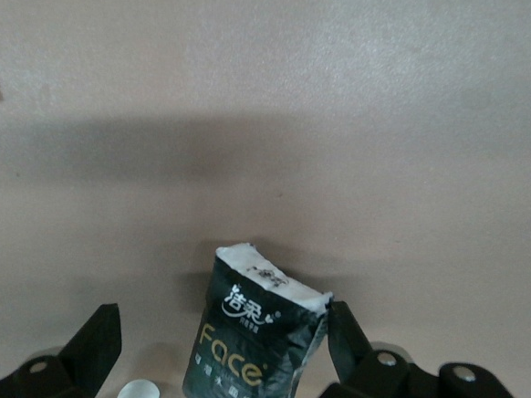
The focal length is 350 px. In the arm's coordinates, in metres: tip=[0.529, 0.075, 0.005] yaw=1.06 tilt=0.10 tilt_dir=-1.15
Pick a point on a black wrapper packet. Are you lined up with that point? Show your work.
Black wrapper packet: at (255, 329)
Going straight down, the gripper lands at: (224, 308)
Offset right in the image ~ 0.015 m
Offset up in the image ~ 0.010 m (as if seen from straight overhead; perspective puts the point's pixel below the landing spot)
Image right, in the arm's axes = (cos(yaw), sin(yaw)) = (cos(1.06), sin(1.06)) = (0.489, 0.872)
Image up, in the arm's axes = (-sin(yaw), cos(yaw)) = (-0.872, 0.489)
Move = offset right * image right + offset up * image up = 0.015 * (0.489, 0.872) + 0.010 * (-0.872, 0.489) = (-0.001, 0.018) m
New position = tip + move = (0.529, 0.075) + (-0.001, 0.018) = (0.528, 0.093) m
Length of the move = sqrt((-0.001)**2 + 0.018**2) = 0.018 m
Lined up (within 0.02 m)? 0.018 < 0.02, so yes
